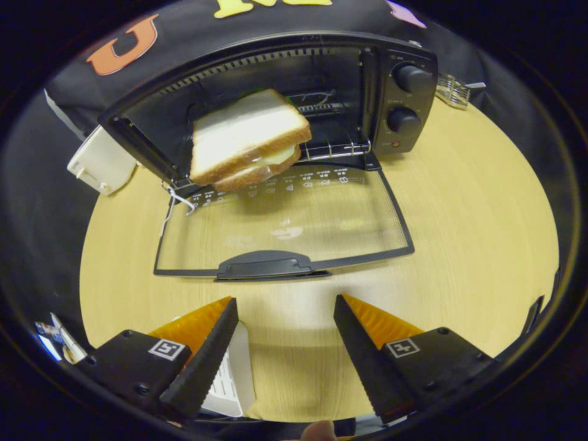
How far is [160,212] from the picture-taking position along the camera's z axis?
0.25 m

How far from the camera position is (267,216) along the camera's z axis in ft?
0.72

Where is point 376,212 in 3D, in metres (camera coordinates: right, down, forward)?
(0.090, -0.011, 0.203)

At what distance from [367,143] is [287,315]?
0.22 metres

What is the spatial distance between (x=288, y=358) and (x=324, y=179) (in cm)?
23.0

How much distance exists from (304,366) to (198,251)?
180 millimetres

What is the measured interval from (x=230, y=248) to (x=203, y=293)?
2.55 inches

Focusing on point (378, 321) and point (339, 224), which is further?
point (339, 224)

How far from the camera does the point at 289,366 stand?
0.431ft

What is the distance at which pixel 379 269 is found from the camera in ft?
0.58

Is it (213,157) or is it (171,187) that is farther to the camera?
(171,187)

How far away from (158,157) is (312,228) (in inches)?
8.43

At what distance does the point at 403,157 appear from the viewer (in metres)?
0.25

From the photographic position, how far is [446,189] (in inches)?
8.32

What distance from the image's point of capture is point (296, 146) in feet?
0.53

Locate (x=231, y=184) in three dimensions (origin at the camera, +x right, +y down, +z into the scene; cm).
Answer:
(-5.4, -3.6, 16.2)

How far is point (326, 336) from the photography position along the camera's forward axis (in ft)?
0.48

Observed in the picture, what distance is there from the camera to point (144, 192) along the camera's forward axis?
29.0 cm

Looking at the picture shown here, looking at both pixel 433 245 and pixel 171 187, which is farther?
pixel 171 187

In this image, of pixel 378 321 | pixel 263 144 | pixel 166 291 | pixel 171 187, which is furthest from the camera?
pixel 171 187

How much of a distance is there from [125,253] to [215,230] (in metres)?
0.18

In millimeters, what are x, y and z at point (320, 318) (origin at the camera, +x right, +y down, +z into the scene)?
(24, 101, 157)

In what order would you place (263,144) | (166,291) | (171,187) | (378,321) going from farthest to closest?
(171,187), (166,291), (263,144), (378,321)
